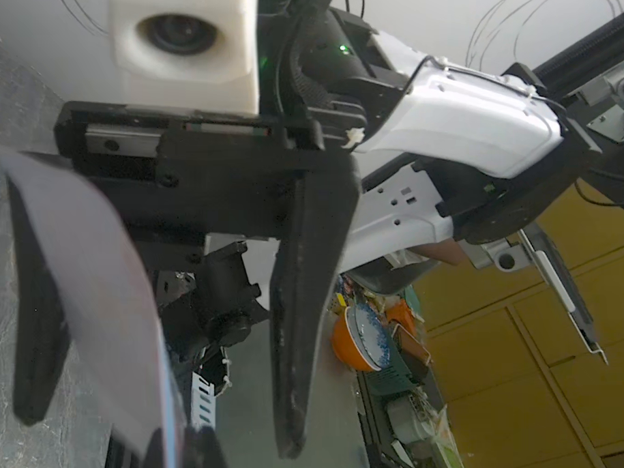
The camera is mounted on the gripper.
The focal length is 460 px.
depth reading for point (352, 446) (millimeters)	833
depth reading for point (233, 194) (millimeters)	168
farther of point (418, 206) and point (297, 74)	point (418, 206)
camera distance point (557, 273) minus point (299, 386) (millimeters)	579
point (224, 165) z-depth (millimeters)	155
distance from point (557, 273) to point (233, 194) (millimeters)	646
